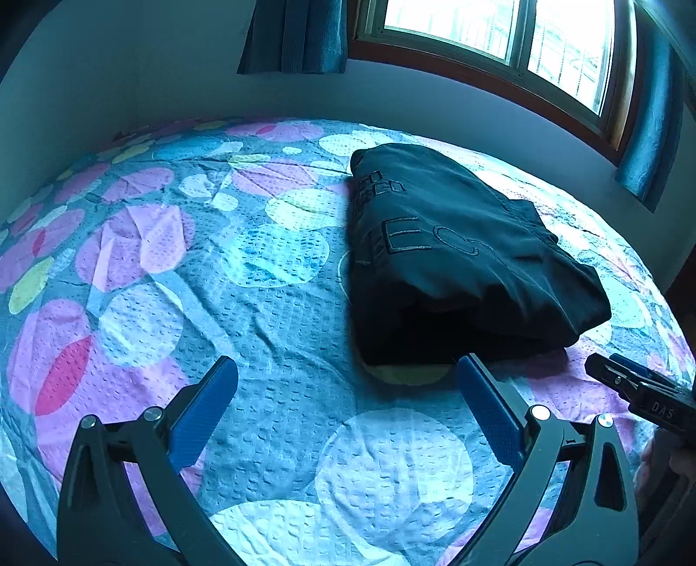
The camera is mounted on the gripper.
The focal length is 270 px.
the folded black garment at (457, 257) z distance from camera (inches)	6.1
